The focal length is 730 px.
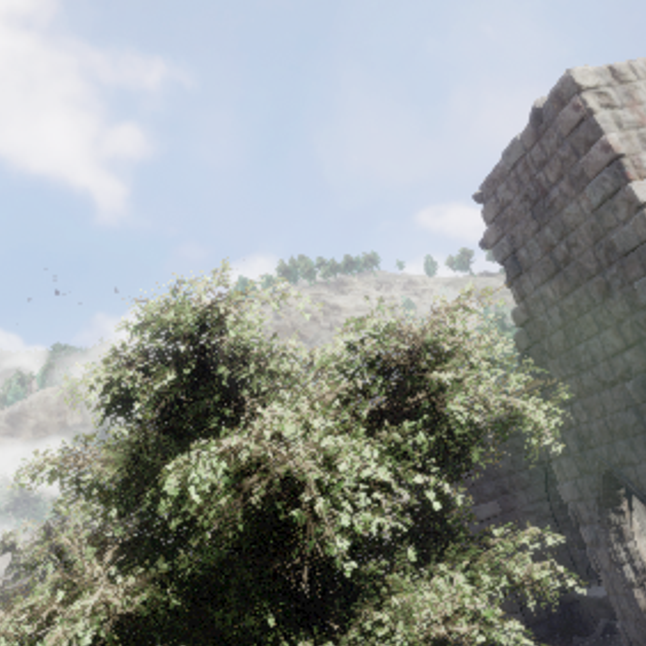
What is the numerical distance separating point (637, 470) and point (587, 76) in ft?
21.5

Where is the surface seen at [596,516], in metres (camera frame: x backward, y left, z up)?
(-14.66, -5.05, -3.37)

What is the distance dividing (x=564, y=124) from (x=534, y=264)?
10.0 ft

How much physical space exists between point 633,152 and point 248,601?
27.6 feet

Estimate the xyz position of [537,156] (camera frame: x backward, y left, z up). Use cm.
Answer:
(-1283, -380, 306)

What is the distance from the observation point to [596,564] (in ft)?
49.8

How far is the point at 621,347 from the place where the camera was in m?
12.3

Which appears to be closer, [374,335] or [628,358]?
[374,335]

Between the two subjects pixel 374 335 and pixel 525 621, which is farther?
pixel 525 621

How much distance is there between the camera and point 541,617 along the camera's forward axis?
64.4ft

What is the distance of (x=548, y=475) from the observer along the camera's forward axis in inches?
812

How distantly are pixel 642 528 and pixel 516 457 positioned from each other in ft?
21.1

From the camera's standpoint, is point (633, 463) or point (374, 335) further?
point (633, 463)

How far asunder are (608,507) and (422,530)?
674cm

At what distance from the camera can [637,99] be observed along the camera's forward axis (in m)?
11.4

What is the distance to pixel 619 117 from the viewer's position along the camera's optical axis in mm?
11225

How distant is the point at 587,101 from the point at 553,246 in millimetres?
2868

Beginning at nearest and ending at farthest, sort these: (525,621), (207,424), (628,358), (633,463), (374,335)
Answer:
(374,335) < (207,424) < (628,358) < (633,463) < (525,621)

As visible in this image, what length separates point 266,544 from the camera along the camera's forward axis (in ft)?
25.5

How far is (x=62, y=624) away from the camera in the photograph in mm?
6572

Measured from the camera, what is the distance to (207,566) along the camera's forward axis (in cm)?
705

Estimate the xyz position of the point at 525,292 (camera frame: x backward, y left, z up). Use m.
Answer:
(-14.58, -3.94, 0.77)

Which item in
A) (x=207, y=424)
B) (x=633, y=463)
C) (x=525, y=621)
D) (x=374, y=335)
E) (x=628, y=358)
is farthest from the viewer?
(x=525, y=621)
